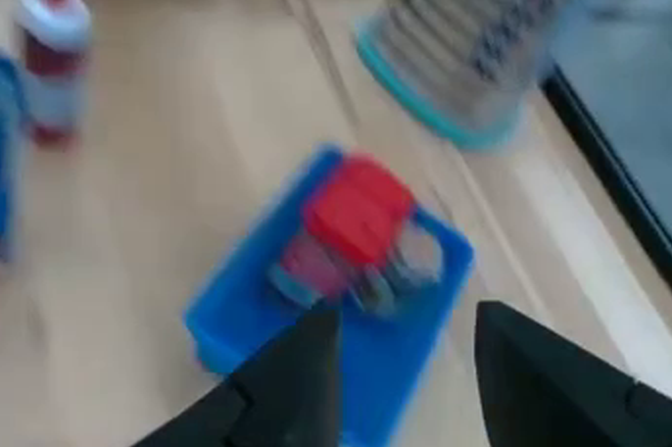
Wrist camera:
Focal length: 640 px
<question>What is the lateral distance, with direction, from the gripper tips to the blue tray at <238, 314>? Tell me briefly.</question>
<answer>7.9 cm left.</answer>
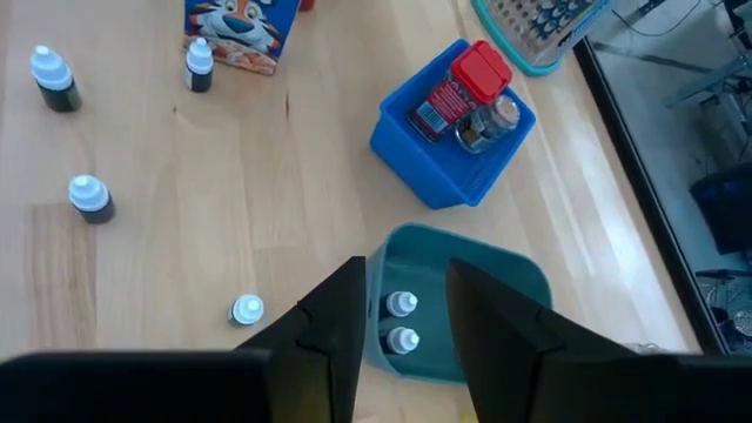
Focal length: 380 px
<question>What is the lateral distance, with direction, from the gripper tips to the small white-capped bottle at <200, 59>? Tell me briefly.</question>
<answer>13.5 cm left.</answer>
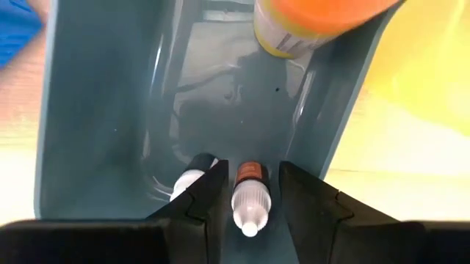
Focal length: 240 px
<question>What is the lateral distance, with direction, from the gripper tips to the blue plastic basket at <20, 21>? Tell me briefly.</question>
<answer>11.6 cm left.</answer>
